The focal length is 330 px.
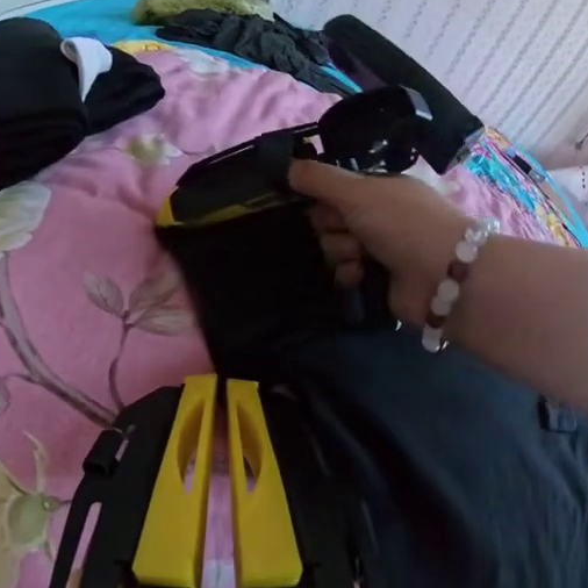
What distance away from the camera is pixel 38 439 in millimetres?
151

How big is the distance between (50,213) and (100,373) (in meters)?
0.194

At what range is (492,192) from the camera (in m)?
0.906

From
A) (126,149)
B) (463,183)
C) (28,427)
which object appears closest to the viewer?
(28,427)

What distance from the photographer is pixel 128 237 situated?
0.933 ft

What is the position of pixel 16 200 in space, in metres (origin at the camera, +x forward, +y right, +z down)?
(0.265, -0.281, -0.120)

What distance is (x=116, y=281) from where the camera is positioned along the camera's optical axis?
0.815 feet

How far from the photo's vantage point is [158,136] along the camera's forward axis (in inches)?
15.91

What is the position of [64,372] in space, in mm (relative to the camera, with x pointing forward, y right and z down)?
(184, -158, 48)

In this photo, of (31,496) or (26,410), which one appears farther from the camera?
(26,410)

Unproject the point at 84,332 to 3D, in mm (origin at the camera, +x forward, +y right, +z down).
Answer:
(209, -154, 23)

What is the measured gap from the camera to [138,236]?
0.290 m

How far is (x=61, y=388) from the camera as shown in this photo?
177mm

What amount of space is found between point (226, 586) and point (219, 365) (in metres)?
0.159

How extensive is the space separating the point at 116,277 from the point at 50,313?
0.064 m

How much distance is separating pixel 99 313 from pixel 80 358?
42mm

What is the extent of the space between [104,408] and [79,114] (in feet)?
0.981

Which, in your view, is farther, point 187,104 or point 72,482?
point 187,104

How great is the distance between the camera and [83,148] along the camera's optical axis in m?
0.349

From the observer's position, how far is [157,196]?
0.333m

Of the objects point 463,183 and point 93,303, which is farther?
point 463,183

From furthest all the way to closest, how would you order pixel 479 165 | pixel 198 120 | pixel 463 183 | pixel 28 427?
pixel 479 165, pixel 463 183, pixel 198 120, pixel 28 427
